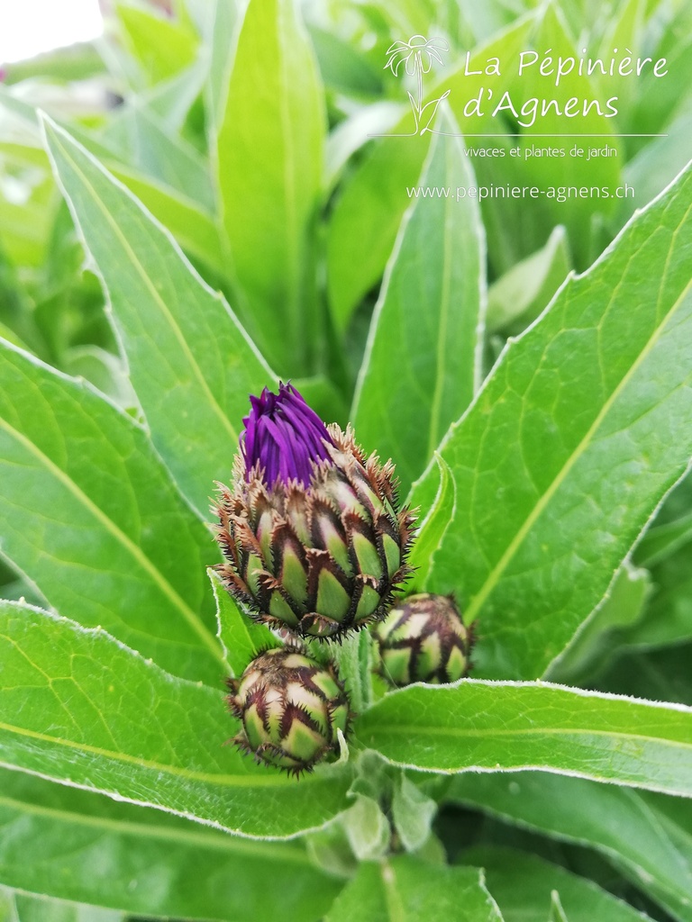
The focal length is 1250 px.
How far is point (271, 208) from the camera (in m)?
0.199
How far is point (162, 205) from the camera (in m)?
0.205
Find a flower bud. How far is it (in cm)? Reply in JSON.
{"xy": [310, 523], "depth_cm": 12.2}
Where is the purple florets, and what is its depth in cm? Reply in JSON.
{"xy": [283, 437], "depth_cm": 12.3}
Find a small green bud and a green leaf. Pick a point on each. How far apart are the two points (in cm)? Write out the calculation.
Small green bud: pixel (289, 709), depth ≈ 12.9 cm
Green leaf: pixel (164, 324), depth ≈ 15.7 cm
Gap across the image ≈ 4.6 cm
Depth gap = 15.7 - 12.9 = 2.8 cm
Total distance = √(gap across the image² + depth gap²) = √(4.6² + 2.8²) = 5.4 cm
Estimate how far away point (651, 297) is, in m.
0.137
